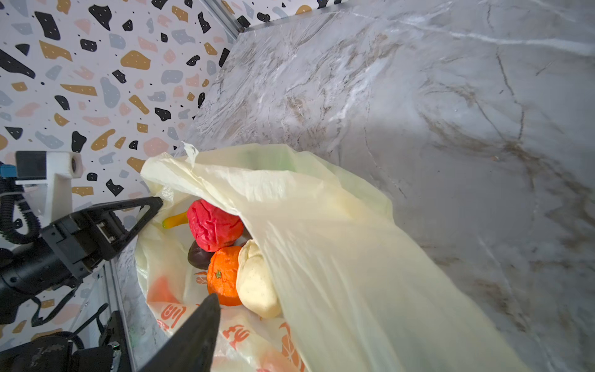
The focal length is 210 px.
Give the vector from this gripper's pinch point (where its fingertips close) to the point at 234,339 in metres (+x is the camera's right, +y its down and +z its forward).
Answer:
(-0.049, 0.068, 0.077)

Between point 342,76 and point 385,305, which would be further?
point 342,76

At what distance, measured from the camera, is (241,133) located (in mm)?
426

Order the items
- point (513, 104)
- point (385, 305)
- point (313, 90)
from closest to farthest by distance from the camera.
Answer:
point (385, 305) → point (513, 104) → point (313, 90)

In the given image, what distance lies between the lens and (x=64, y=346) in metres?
0.350

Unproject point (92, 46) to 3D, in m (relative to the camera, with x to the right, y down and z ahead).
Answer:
(-0.453, -0.292, 0.471)

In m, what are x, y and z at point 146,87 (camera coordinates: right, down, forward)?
(-0.390, -0.243, 0.555)

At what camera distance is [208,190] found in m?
0.198

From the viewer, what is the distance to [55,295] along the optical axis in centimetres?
56.0

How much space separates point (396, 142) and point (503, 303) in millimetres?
156

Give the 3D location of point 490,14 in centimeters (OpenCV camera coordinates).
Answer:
(21.4, -17.1, 22.5)

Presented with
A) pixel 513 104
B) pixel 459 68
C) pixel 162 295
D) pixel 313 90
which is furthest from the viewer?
pixel 313 90

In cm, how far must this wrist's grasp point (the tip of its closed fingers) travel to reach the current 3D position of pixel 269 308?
11.9

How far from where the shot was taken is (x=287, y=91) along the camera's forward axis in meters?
0.383

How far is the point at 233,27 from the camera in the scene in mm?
621

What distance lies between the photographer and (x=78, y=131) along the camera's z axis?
0.498m

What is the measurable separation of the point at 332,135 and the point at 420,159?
116mm

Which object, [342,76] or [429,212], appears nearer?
[429,212]

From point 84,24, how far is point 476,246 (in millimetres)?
763

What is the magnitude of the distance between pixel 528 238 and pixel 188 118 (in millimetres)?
735

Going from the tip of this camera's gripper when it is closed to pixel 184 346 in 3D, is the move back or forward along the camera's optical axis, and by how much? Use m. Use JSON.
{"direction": "back", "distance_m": 0.029}

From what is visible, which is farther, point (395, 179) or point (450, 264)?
point (395, 179)

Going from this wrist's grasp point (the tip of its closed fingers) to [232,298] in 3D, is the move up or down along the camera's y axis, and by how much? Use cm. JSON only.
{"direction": "down", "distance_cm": 6.8}

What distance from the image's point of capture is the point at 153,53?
54.2 centimetres

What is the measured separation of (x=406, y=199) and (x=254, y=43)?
52.1cm

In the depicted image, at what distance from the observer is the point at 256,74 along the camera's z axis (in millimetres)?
470

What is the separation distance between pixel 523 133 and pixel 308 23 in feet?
1.287
